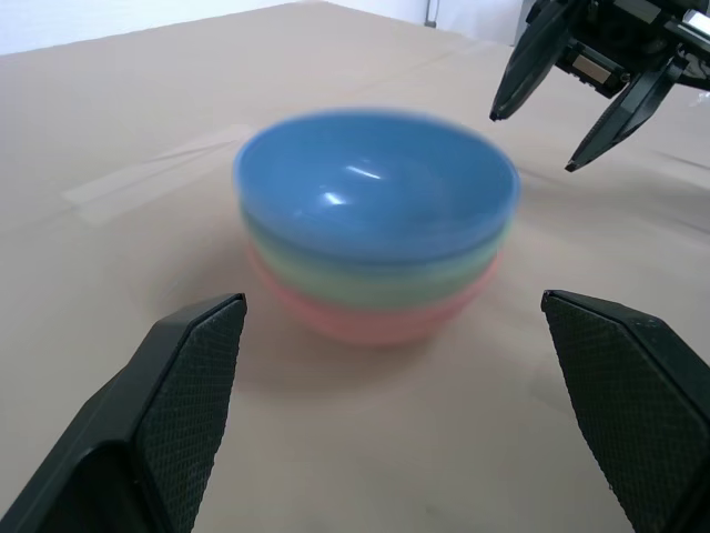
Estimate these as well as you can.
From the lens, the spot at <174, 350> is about 2.7in away.
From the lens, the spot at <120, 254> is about 10.9in away.
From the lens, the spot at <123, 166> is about 14.0in away.
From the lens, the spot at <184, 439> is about 2.7in away.
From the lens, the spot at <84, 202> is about 12.4in away.
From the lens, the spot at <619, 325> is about 2.9in away.
